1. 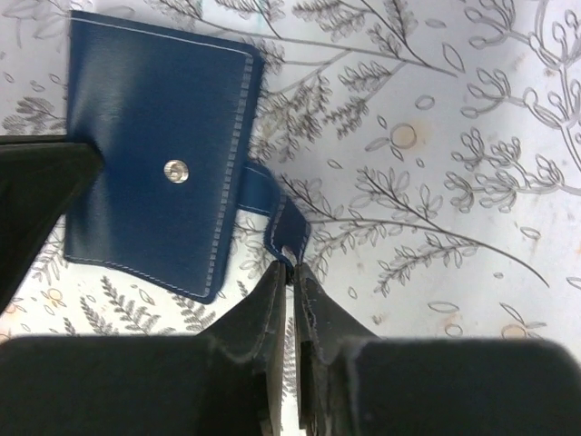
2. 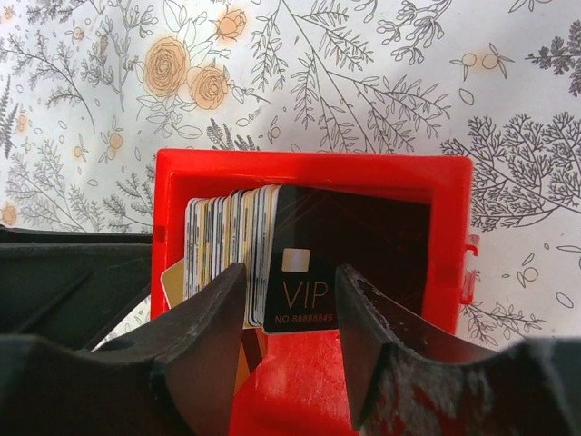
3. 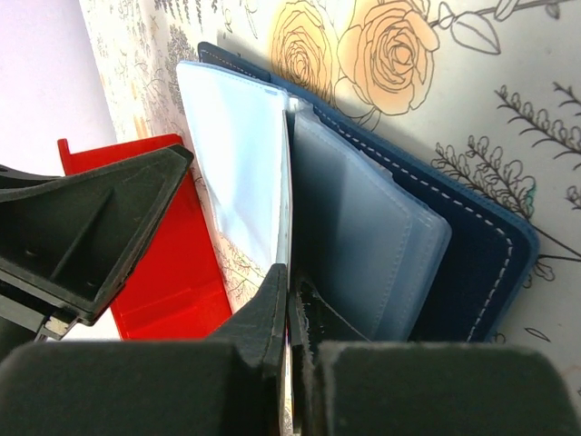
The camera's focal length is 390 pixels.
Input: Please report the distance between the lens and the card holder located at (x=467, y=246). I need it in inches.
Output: approx. 3.3 inches
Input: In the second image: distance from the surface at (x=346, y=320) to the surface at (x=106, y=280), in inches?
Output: approx. 4.2 inches
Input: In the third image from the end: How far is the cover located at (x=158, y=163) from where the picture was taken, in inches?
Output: approx. 6.3 inches
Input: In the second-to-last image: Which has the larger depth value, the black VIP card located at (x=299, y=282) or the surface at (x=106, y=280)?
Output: the surface at (x=106, y=280)
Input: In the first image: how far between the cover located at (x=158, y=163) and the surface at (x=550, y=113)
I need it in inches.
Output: approx. 5.7 inches
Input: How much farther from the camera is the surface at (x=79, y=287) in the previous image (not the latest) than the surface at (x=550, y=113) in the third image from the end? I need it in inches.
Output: 1.0 inches
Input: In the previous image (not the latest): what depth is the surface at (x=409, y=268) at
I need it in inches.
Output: approx. 5.3 inches
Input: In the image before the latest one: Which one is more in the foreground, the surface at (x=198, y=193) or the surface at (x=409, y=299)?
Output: the surface at (x=409, y=299)
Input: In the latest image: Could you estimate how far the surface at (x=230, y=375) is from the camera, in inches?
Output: approx. 1.3 inches
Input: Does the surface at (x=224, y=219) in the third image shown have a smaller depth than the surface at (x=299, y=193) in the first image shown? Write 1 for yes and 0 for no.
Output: 0
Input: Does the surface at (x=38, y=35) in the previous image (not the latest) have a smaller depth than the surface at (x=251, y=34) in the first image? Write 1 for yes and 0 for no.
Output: 0
